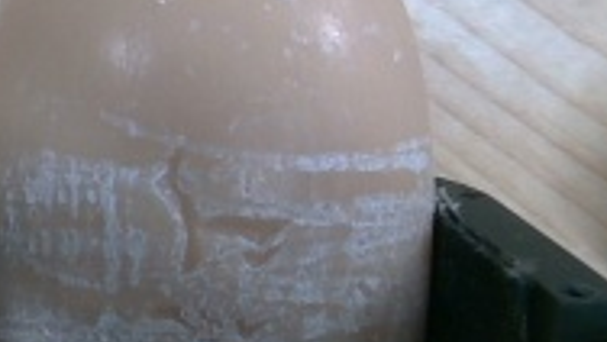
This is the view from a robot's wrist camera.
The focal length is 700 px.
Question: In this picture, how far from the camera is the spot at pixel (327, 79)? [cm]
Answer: Around 6.9 cm.

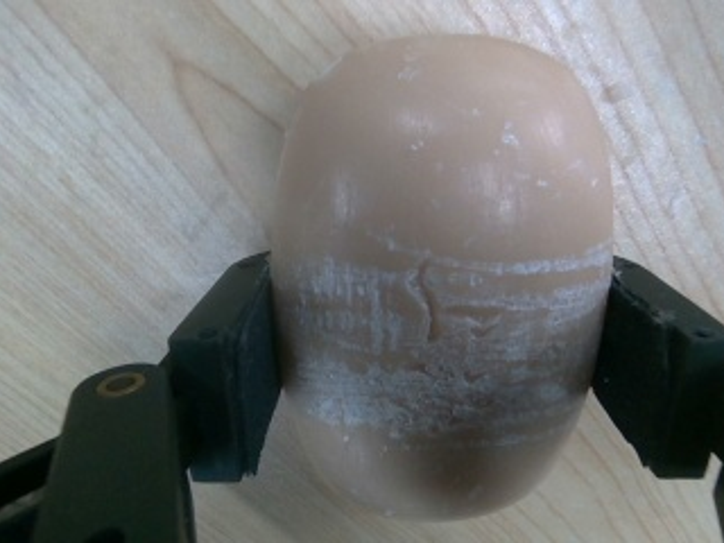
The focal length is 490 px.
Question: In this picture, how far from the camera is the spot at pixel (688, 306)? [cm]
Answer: Around 6.9 cm.

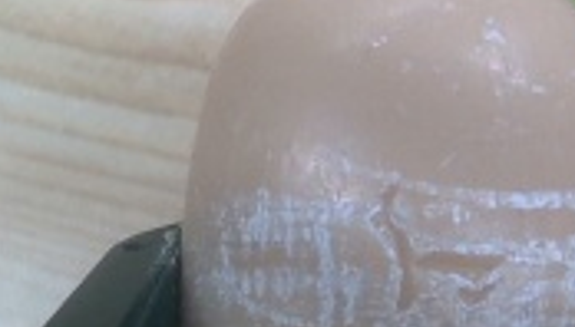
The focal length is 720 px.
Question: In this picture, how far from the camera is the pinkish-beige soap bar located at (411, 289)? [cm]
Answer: Around 6.5 cm.

